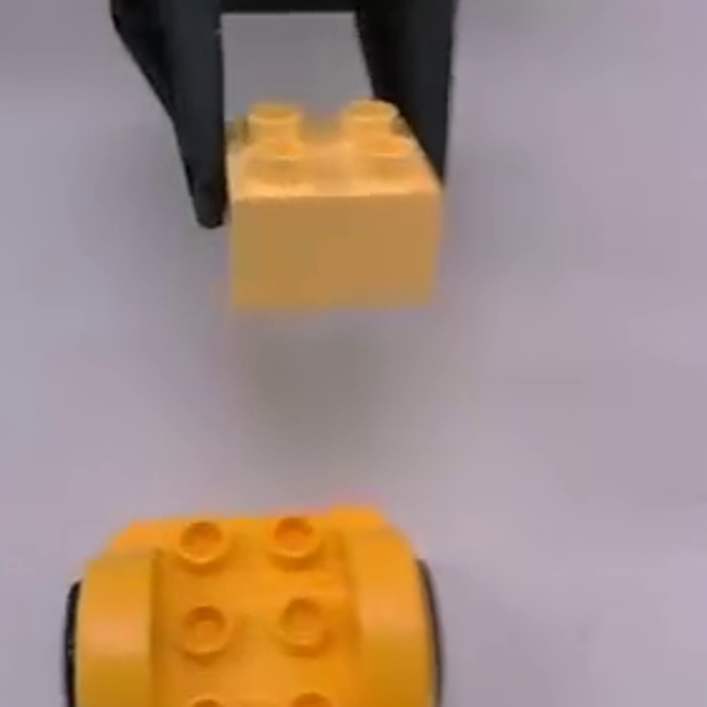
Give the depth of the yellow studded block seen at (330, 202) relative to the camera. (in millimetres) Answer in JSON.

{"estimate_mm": 149}

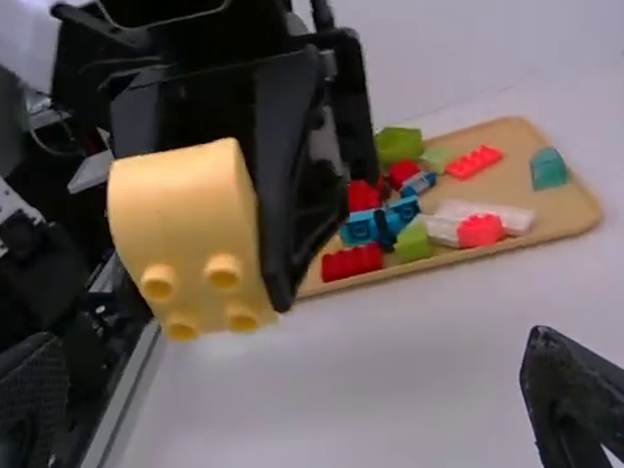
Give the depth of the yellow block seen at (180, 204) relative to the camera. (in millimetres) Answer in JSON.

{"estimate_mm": 117}

